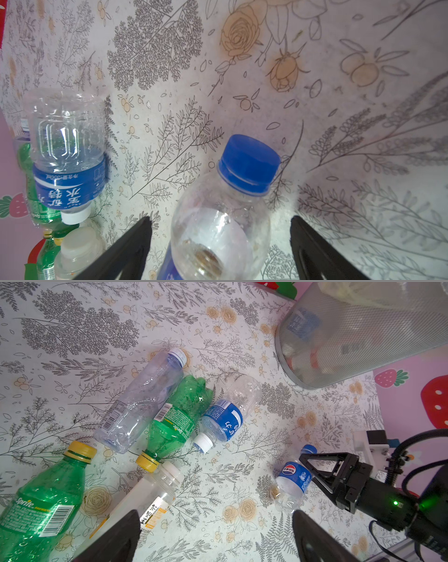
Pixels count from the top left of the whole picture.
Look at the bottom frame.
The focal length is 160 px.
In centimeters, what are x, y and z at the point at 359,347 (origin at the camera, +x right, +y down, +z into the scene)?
(27.4, -14.6, 30.1)

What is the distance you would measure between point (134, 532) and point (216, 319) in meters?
0.40

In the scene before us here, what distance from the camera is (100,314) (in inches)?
10.72

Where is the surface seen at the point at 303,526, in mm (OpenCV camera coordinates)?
(45, 47, 81)

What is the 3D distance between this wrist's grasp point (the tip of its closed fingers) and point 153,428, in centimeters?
17.5

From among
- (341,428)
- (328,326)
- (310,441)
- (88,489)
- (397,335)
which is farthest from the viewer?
(341,428)

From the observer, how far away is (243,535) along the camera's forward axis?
0.31m

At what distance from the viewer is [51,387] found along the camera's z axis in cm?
23.2

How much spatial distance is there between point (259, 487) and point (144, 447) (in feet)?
0.80

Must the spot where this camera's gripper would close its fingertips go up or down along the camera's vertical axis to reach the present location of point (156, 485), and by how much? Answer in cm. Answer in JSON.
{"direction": "down", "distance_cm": 2.4}

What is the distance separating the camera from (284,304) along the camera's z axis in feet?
1.52

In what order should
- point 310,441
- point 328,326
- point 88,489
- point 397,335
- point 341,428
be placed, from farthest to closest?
point 341,428
point 310,441
point 328,326
point 397,335
point 88,489

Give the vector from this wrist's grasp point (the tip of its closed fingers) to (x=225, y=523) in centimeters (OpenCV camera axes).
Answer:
(1.6, 11.7, 20.6)

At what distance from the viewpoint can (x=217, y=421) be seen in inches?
10.15

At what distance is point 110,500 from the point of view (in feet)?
0.79

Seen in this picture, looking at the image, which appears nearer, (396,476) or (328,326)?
(396,476)

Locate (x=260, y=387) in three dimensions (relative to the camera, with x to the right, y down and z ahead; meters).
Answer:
(0.105, -0.095, 0.382)

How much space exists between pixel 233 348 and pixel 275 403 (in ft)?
0.53

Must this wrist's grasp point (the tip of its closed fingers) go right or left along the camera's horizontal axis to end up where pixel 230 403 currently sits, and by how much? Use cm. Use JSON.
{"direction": "right", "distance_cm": 2.3}

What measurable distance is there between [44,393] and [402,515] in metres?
0.54

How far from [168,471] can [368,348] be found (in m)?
0.41

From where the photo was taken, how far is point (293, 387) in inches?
16.73

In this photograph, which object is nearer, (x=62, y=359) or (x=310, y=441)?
(x=62, y=359)

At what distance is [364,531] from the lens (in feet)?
1.46

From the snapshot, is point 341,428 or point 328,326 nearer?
point 328,326

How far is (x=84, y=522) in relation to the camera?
0.735 ft

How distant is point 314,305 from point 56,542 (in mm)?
565
